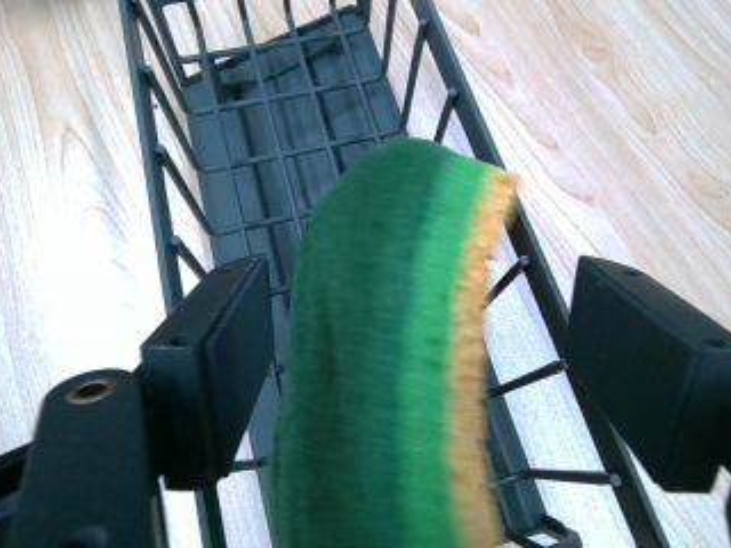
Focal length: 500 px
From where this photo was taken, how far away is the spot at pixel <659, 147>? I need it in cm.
26.1 cm
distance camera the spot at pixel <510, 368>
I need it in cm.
21.6 cm
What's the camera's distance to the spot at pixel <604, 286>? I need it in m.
0.085 m
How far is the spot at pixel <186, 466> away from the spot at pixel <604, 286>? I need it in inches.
2.9 in
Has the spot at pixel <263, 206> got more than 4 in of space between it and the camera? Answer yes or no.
yes
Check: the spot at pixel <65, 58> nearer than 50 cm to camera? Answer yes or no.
yes
